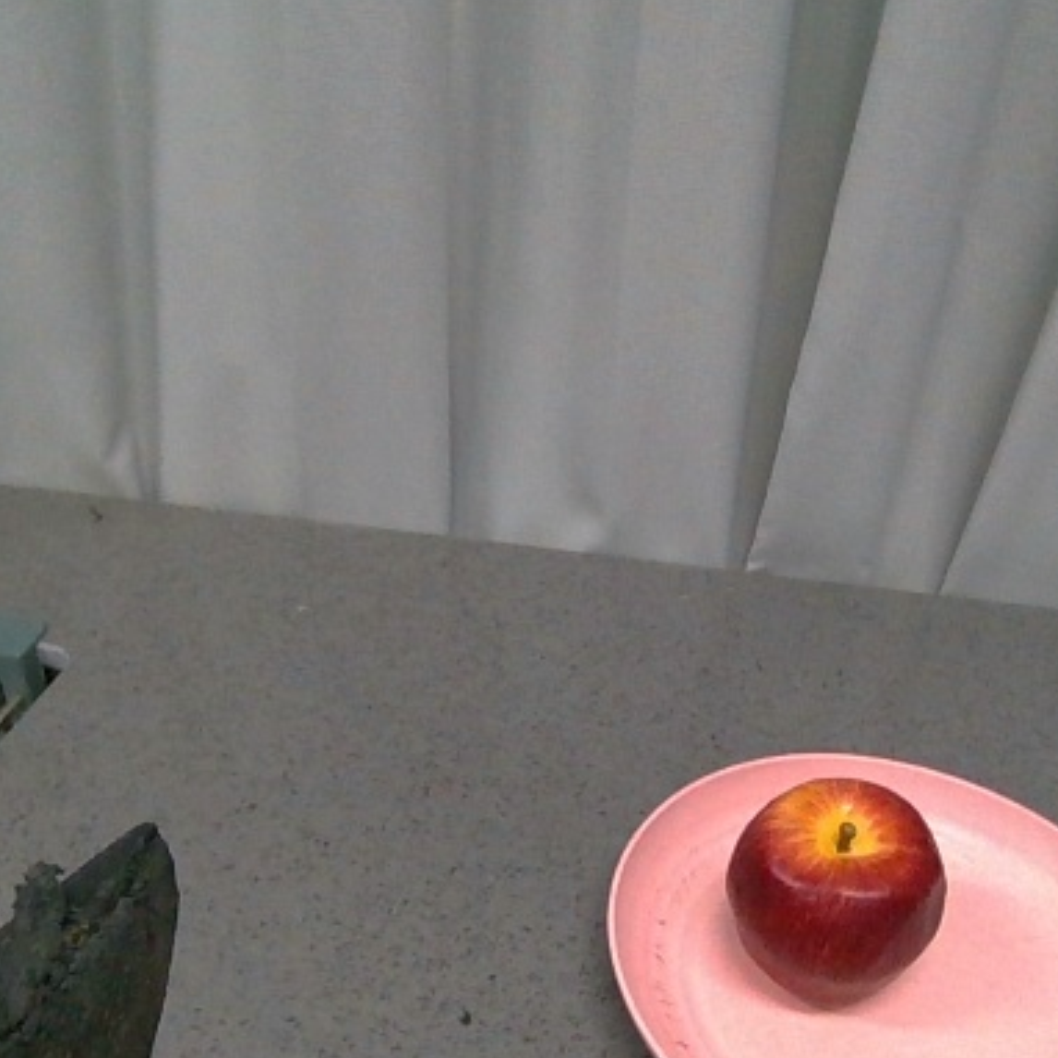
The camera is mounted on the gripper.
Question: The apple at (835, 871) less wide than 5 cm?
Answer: no

